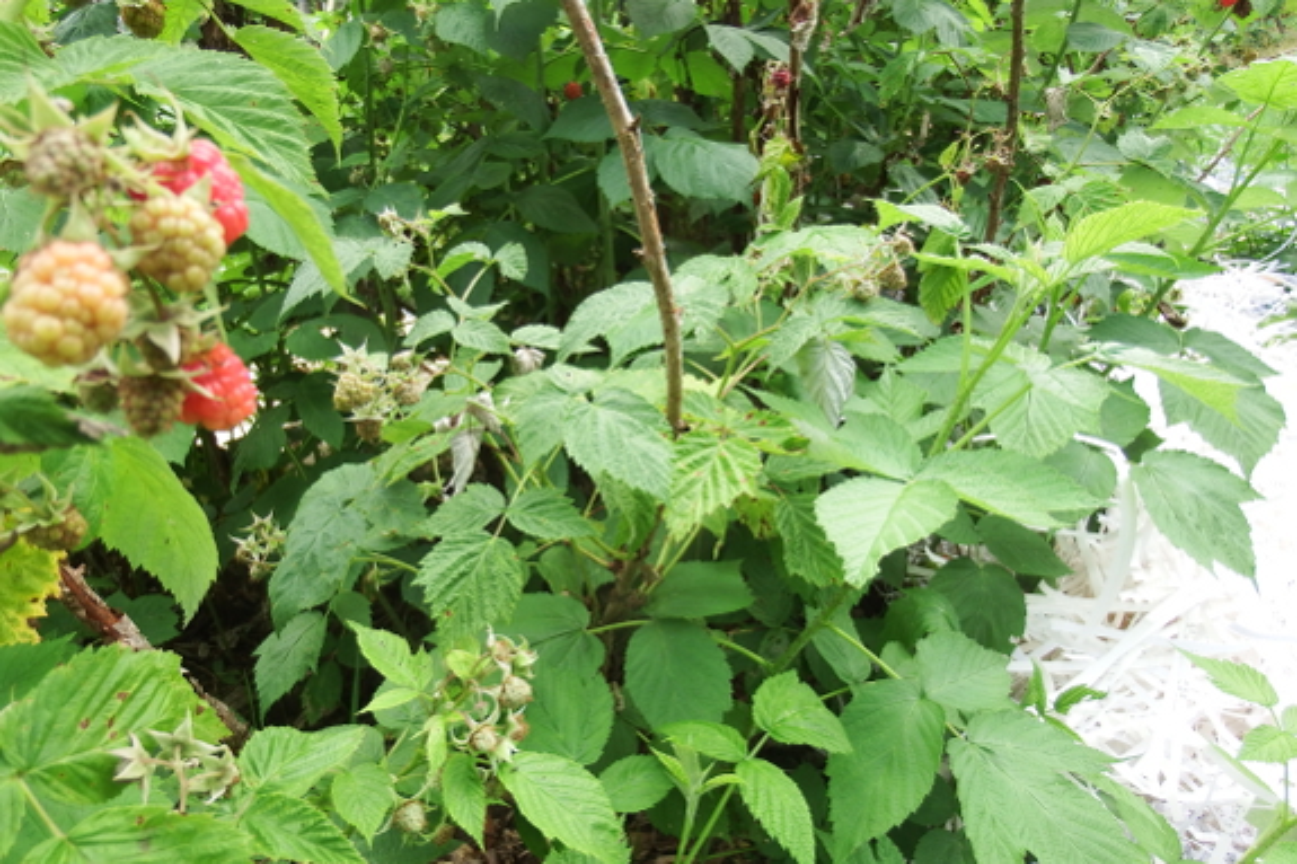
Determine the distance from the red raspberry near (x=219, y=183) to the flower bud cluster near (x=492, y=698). 0.232 m
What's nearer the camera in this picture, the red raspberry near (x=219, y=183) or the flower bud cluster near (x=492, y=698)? The red raspberry
